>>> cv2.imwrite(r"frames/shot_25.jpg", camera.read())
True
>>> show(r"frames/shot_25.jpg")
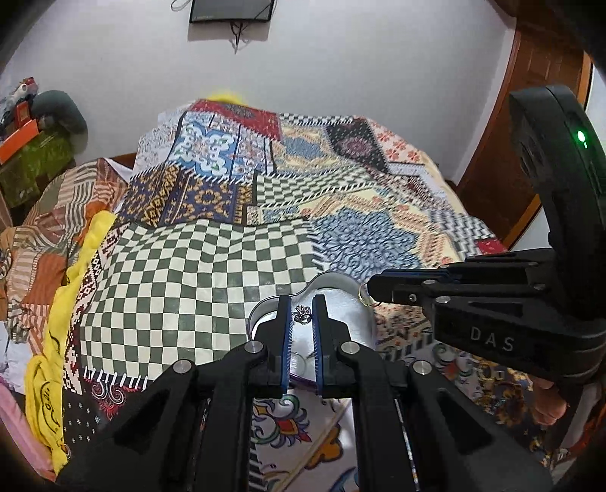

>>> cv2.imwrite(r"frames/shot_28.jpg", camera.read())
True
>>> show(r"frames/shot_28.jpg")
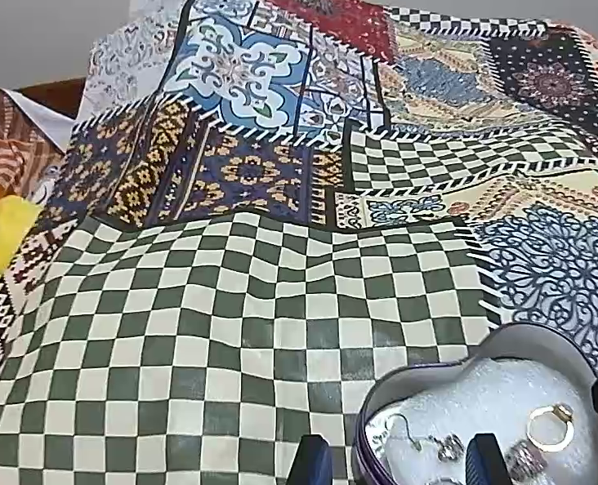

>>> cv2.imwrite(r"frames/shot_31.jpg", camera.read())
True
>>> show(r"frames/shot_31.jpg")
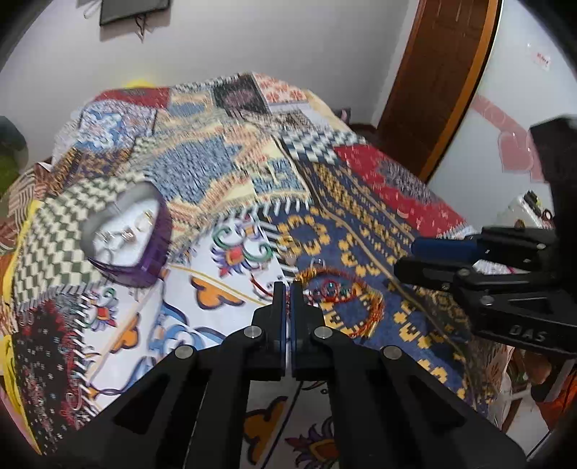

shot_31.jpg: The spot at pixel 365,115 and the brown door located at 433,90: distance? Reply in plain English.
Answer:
Straight line: 793 mm.
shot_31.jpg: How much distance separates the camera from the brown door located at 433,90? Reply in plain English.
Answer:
Looks like 1196 mm.
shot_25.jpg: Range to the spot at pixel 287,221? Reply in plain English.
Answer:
Somewhere near 294 mm.
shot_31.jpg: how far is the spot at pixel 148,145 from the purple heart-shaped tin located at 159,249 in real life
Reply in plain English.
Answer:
They're about 312 mm apart.
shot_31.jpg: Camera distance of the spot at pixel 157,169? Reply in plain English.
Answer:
Looks like 238 mm.
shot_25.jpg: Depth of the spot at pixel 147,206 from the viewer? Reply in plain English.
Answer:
Maybe 260 mm.
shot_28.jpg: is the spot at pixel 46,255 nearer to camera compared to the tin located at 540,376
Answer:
no
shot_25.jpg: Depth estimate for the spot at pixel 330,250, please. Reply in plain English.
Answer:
The depth is 246 mm.
